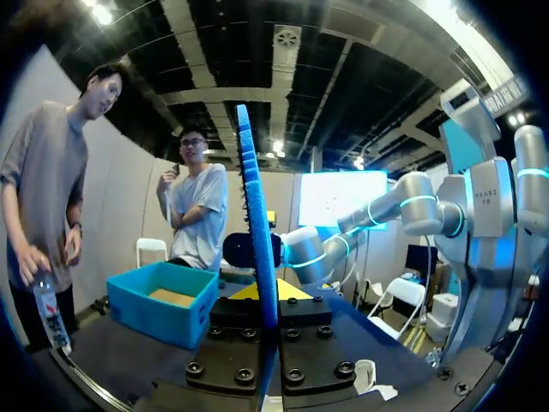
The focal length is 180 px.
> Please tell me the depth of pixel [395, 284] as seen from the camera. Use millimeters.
1124
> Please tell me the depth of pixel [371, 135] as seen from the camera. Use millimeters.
4461
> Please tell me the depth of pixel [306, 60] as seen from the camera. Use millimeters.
2758
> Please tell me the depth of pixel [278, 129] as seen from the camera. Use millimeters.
4895
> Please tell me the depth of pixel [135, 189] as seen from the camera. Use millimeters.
1805
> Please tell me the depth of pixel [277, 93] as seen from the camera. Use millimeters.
3646
